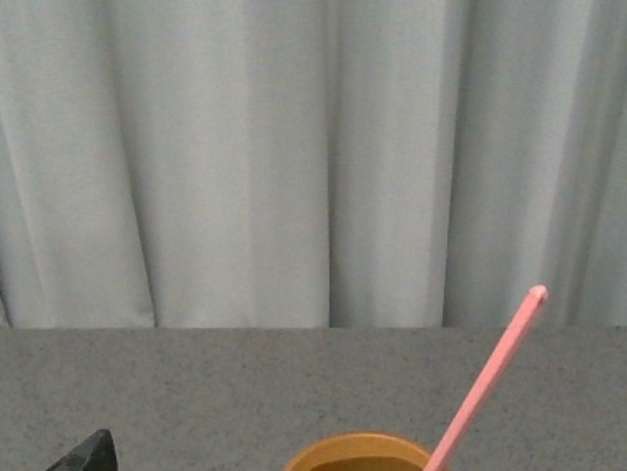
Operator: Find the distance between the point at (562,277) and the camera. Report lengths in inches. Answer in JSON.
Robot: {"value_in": 26.3}
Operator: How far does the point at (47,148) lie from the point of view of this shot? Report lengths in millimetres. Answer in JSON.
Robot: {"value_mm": 543}
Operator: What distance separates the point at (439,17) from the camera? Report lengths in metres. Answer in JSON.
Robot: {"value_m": 0.520}
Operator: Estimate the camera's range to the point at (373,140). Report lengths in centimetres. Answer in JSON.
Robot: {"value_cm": 58.7}
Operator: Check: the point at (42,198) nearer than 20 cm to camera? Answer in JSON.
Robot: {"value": false}
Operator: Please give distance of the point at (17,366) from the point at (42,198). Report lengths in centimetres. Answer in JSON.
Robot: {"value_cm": 14.9}
